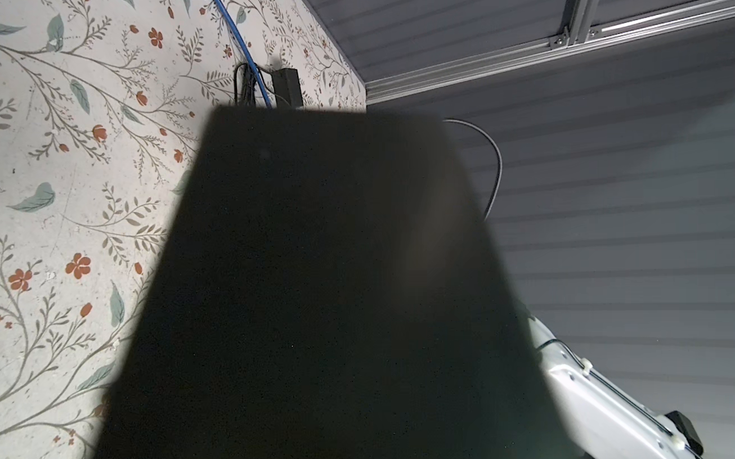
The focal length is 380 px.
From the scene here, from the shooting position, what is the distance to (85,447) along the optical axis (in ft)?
0.788

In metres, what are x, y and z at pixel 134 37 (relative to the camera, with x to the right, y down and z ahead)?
(-0.199, -0.153, 0.293)

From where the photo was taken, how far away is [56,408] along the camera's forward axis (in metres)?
0.224

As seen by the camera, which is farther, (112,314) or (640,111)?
(640,111)

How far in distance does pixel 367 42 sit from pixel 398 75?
16.0cm

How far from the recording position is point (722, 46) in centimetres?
78.2

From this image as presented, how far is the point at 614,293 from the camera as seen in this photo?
30.99 inches

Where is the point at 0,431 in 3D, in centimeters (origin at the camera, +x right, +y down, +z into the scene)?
(-20.9, 10.8, 19.5)

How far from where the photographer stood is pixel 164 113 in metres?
0.320

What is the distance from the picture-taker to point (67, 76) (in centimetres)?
23.8

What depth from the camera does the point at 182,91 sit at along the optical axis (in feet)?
1.125

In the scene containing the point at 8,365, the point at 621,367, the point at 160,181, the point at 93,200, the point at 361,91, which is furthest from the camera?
the point at 361,91

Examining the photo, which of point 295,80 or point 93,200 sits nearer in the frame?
point 93,200

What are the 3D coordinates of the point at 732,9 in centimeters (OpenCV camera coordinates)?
(65.9, -38.0, 77.0)

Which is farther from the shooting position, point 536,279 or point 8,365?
point 536,279

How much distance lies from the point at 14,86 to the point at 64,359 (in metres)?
0.167

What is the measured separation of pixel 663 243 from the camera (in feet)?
2.540

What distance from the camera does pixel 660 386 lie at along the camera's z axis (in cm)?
75.2

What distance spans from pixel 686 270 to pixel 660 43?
1.359 ft

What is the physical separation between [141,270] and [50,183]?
0.092m

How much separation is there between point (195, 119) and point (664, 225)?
0.832 meters

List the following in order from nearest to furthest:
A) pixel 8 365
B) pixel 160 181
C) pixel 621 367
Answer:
1. pixel 8 365
2. pixel 160 181
3. pixel 621 367

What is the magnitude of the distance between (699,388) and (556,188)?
0.387 metres
